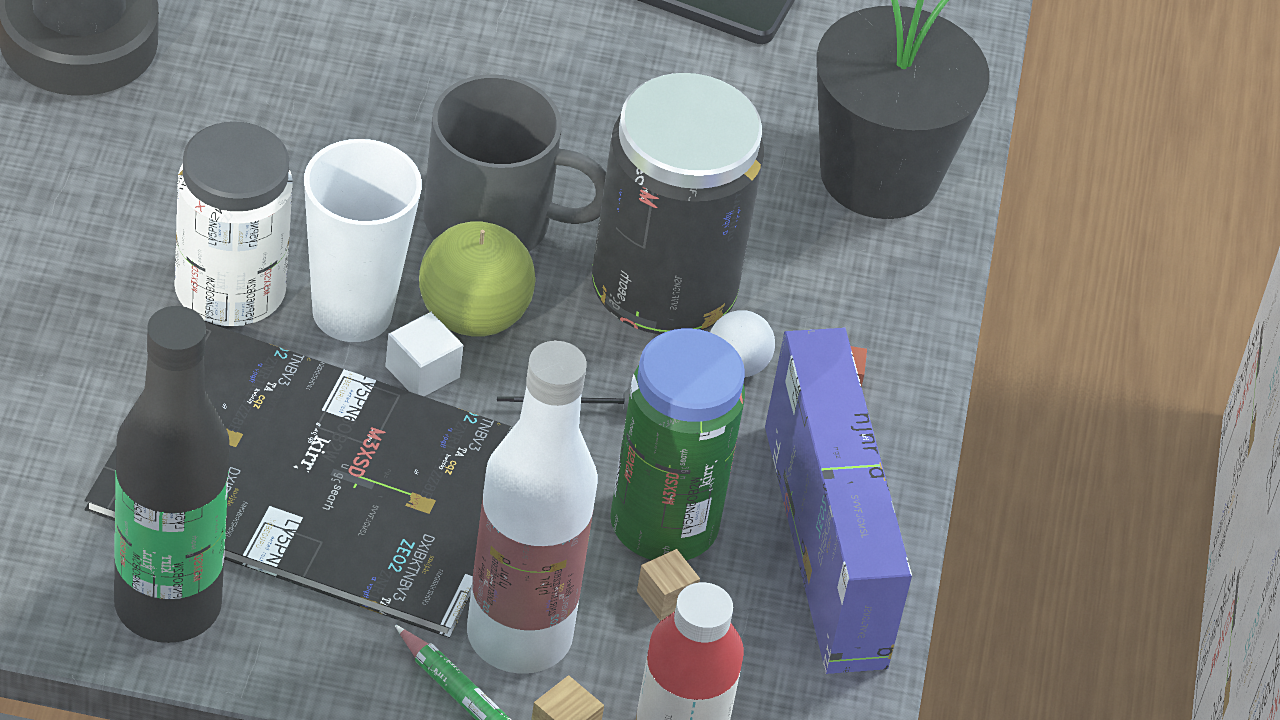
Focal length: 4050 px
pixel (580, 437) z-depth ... 2.14 m
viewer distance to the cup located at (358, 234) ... 2.31 m
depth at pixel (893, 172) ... 2.47 m
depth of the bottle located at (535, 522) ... 2.15 m
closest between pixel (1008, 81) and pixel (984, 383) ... Pixel (1008, 81)
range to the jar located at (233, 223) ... 2.32 m
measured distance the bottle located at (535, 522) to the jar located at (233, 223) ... 0.30 m
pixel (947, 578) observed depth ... 3.21 m
